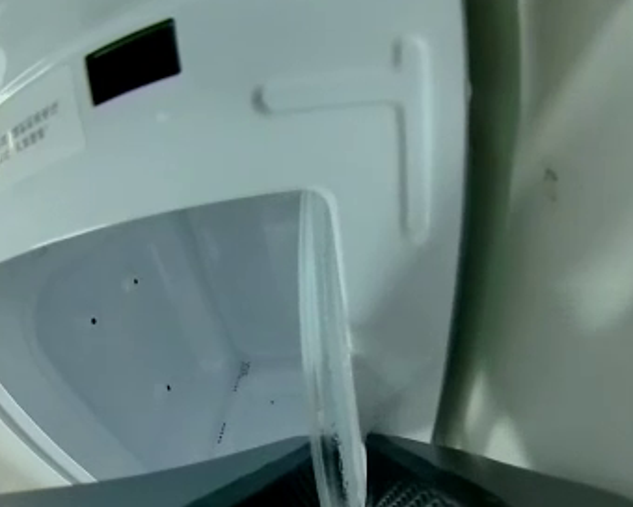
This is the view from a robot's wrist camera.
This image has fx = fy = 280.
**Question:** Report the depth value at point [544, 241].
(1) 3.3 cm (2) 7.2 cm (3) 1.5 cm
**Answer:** 2

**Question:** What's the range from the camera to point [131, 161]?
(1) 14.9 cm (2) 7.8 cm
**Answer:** 2

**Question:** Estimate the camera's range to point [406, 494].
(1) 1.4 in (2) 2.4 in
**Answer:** 2

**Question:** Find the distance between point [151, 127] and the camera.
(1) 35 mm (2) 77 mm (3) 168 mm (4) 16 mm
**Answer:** 2

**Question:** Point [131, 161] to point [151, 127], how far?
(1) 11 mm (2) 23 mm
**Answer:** 1

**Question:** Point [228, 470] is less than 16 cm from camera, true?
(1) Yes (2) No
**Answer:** 1

